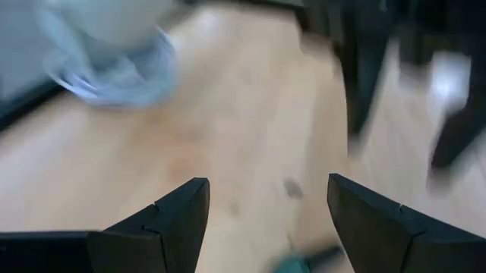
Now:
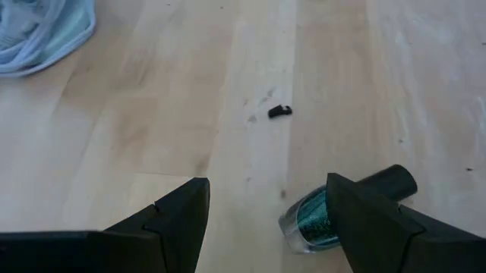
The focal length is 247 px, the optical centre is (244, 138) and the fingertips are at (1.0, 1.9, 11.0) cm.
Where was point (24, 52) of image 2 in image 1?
[113, 93]
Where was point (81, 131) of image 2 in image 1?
[143, 164]
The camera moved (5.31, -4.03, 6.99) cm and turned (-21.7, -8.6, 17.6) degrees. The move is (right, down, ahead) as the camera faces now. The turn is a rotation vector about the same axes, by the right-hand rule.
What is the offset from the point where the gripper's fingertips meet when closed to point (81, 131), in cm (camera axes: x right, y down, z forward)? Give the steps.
Match in image 1: (143, 164)
Lens distortion: small
With the camera's turn undone = (143, 164) rotated by (21.7, 8.6, -17.6) degrees = (181, 94)
Disparity in x = 181 − 81 = 100 px
Pixels from centre = 181 − 244 = -63 px
Depth = (focal length × move right − pixels from centre × move ahead) ÷ disparity = (247 × 5.31 − (-63) × 6.99) ÷ 100 = (1311.57 − (-440.37)) ÷ 100 = 1751.94 ÷ 100 = 17.5 cm
Right of the camera ≈ -11.7 cm
Down from the camera ≈ -0.5 cm
Offset = (right, down, depth) − fingertips = (-11.7, -0.5, 17.5) − (1.0, 1.9, 11.0) = (-12.7, -2.4, 6.5) cm
Between the fingers? no
